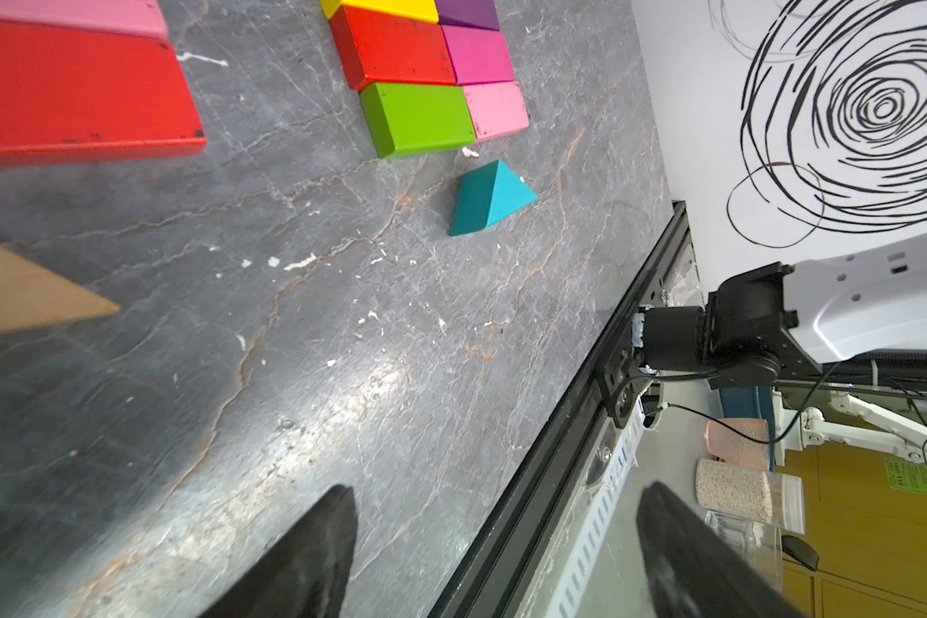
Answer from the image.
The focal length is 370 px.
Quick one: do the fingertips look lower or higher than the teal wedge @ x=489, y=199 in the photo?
Lower.
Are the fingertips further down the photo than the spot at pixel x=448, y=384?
Yes.
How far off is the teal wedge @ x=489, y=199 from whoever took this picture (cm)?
20.6 cm.
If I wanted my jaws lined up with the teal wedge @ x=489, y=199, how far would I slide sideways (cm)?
Left 0.3 cm.
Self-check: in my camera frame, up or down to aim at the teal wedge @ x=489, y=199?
Up.
